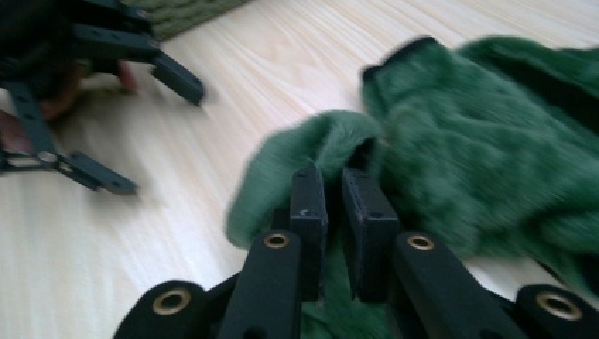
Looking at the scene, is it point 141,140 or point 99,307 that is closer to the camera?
point 99,307

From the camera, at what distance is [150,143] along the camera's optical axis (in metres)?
0.228

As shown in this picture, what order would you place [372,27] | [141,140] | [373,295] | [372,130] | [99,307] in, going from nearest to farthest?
1. [373,295]
2. [372,130]
3. [99,307]
4. [141,140]
5. [372,27]

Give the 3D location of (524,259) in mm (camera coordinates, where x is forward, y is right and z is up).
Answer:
(154, 114, -45)

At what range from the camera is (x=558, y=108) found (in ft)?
0.557

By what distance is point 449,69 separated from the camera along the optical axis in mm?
172

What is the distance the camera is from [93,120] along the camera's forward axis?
24.9 cm

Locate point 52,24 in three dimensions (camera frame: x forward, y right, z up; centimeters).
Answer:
(17.5, -14.1, 8.3)

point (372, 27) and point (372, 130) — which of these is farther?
point (372, 27)

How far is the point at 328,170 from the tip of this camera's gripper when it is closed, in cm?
1.0

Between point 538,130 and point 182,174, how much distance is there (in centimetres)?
20.6

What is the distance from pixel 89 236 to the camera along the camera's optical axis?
19.3 centimetres

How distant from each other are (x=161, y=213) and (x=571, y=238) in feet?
0.691

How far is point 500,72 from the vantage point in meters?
0.187

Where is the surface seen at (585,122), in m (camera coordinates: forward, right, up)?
(0.161, 0.152, 0.025)

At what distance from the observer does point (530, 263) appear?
0.501 feet

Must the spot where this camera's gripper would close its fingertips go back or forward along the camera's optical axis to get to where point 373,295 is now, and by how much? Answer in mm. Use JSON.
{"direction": "back", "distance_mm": 37}

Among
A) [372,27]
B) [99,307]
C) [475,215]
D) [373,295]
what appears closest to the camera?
[373,295]

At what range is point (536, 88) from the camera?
0.578 feet

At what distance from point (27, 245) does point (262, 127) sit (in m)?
0.169

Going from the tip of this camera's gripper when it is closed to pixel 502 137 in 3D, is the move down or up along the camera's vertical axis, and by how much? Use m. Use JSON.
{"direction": "up", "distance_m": 0.022}

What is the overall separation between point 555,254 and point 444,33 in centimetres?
18.6

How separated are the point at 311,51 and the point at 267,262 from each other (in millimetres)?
228

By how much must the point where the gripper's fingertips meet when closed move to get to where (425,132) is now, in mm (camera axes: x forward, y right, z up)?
(38, 53, 25)

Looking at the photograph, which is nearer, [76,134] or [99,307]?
[99,307]

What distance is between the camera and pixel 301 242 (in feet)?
0.237

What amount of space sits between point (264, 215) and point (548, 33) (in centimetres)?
26.5
